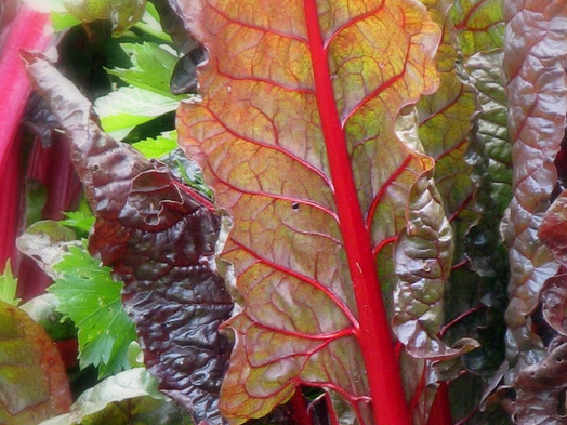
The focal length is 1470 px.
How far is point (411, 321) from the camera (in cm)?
53.4
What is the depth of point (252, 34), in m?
0.524
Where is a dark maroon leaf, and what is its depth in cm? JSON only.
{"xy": [152, 250], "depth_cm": 56.7}
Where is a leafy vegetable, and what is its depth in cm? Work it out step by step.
Location: (94, 311)
Endpoints: (69, 248), (118, 372)
Apparent size = √((118 - 69)² + (372 - 248)²) = 133 px
Physical size ≈ 5.7 cm
Distance = focal length · physical size / apparent size = 1470 · 5.7 / 133 = 63.0 cm
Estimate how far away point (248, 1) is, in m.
0.519
